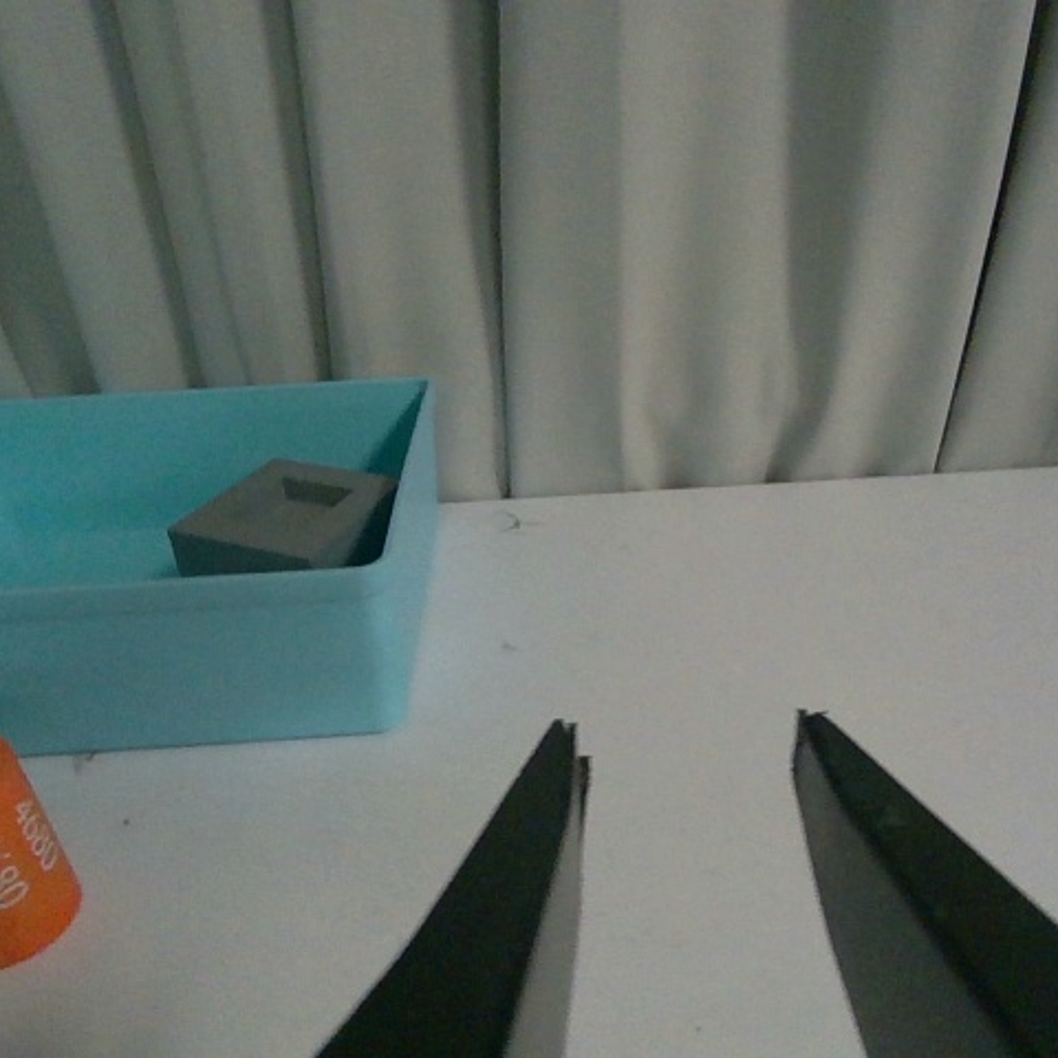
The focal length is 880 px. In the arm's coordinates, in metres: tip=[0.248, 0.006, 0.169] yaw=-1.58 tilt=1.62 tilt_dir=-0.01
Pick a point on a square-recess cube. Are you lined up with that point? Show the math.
Square-recess cube: pixel (296, 516)
Going straight down, the gripper lands: below the picture
Offset right in the picture ≈ -0.164 m
Offset up in the picture ≈ 0.340 m
Picture right, in the arm's axes = (cos(yaw), sin(yaw)) = (cos(-1.58), sin(-1.58)) = (-0.009, -1.000)
Picture up, in the arm's axes = (-sin(yaw), cos(yaw)) = (1.000, -0.009)
Move = offset right · picture right + offset up · picture up = -0.164 · (-0.009, -1.000) + 0.340 · (1.000, -0.009) = (0.341, 0.161) m
New position = tip + move = (0.248, 0.006) + (0.341, 0.161) = (0.589, 0.167) m
Length of the move = √(0.341² + 0.161²) = 0.377 m
Lined up (within 0.02 m)? 0.377 ≥ 0.02, so no
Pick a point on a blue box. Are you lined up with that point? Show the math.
Blue box: pixel (115, 666)
Going straight down, the gripper lands: below the picture
Offset right in the picture ≈ -0.230 m
Offset up in the picture ≈ 0.252 m
Picture right, in the arm's axes = (cos(yaw), sin(yaw)) = (cos(-1.58), sin(-1.58)) = (-0.009, -1.000)
Picture up, in the arm's axes = (-sin(yaw), cos(yaw)) = (1.000, -0.009)
Move = offset right · picture right + offset up · picture up = -0.230 · (-0.009, -1.000) + 0.252 · (1.000, -0.009) = (0.254, 0.228) m
New position = tip + move = (0.248, 0.006) + (0.254, 0.228) = (0.502, 0.234) m
Length of the move = √(0.254² + 0.228²) = 0.341 m
Lined up (within 0.02 m)? 0.341 ≥ 0.02, so no
